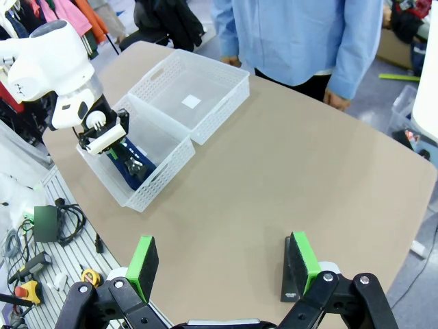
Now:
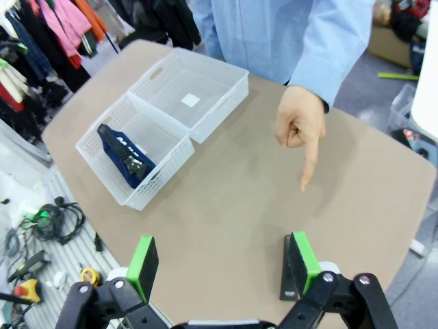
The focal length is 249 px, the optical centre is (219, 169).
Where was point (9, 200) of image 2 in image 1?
[9, 201]
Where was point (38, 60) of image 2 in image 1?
hidden
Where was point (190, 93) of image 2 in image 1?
[191, 94]
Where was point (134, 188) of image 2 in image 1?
[135, 189]
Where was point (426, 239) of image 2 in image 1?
[427, 240]
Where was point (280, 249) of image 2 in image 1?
[281, 251]
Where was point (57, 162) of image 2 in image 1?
[57, 164]
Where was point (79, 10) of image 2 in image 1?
[80, 10]
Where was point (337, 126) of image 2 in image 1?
[338, 127]
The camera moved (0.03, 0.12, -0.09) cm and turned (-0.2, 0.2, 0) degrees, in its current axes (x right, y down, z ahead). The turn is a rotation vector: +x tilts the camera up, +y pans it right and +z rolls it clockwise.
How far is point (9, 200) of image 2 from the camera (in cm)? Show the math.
In image 1: (9, 201)
Lens distortion: too large to triangulate
Depth: about 67.0 cm
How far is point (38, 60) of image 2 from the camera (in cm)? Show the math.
In image 1: hidden, so can't triangulate
Depth: about 137.6 cm
